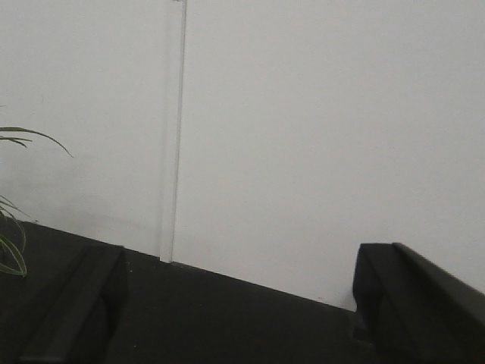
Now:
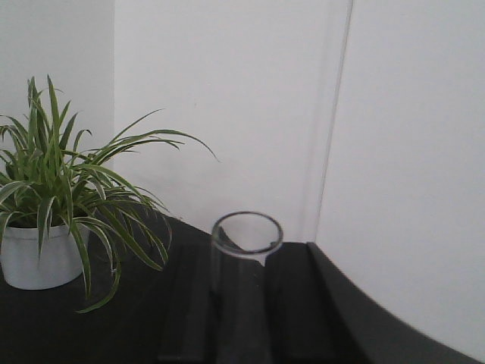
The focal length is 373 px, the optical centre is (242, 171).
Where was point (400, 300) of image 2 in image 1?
[245, 261]
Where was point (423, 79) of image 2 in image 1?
[247, 76]
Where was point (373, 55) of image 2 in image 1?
[207, 56]
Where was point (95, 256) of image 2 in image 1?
out of view
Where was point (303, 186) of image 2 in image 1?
[159, 174]
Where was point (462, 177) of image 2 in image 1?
[281, 154]
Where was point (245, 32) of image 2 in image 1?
[89, 28]
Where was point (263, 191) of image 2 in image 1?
[121, 183]
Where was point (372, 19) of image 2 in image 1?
[204, 24]
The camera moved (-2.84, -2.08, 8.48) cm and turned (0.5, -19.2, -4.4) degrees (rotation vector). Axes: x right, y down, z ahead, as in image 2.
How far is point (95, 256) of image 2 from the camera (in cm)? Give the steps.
In image 1: out of view, so can't triangulate
Estimated depth ≈ 82.0 cm
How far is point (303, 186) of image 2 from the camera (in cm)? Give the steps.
In image 1: (159, 174)
Lens distortion: small
With the camera's turn undone = (159, 174) rotated by (-0.5, 19.2, 4.4) degrees = (285, 176)
Shift in x = 285 - 303 = -18 px
Pixels from centre = 285 - 242 = 43 px
Depth = (focal length × move right - pixels from centre × move ahead) / shift = (373 × (-2.84) - 43 × 8.48) / (-18) = (-1059.32 - 364.64) / (-18) = -1423.96 / (-18) = 79.1 cm
